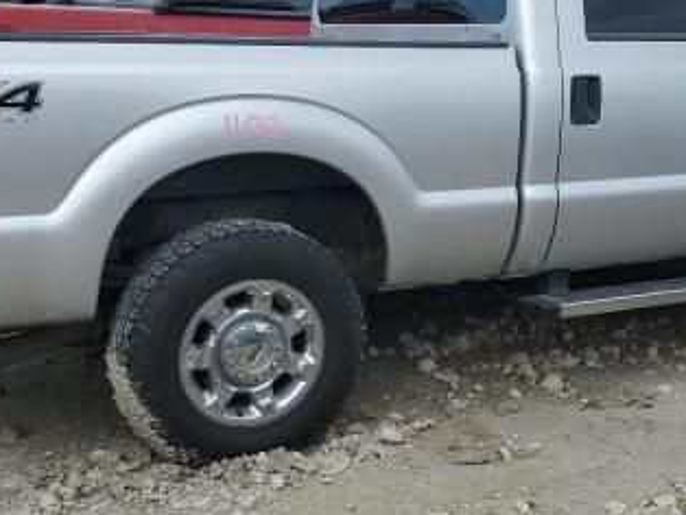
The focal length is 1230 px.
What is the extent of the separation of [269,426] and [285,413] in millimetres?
71

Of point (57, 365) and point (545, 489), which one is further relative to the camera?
point (57, 365)

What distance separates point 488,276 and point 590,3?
112cm

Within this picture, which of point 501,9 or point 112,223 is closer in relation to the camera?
point 112,223

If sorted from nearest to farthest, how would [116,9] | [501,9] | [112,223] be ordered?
[112,223], [501,9], [116,9]

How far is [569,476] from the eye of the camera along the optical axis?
414 cm

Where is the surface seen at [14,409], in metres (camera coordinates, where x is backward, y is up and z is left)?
(-4.88, -0.59, 1.27)

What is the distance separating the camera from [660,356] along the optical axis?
17.9ft

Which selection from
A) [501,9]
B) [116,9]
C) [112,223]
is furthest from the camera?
[116,9]

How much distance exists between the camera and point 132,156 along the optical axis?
3900mm

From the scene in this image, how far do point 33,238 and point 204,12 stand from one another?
15.9 feet

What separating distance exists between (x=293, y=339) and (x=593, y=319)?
2.13 meters

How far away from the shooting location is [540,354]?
212 inches

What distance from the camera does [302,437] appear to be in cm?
431

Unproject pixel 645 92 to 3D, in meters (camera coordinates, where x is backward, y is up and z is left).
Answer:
(-4.73, 0.64, -1.18)

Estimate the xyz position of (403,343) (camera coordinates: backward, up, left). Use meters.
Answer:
(-5.47, -0.38, -0.27)

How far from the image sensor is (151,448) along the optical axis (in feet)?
13.9

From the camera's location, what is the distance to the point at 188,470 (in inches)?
164

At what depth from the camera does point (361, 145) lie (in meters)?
4.23

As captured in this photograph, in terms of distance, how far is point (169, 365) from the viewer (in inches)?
158

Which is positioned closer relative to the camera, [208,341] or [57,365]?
[208,341]

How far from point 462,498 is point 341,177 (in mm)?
1209

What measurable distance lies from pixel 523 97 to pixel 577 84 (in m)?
0.25
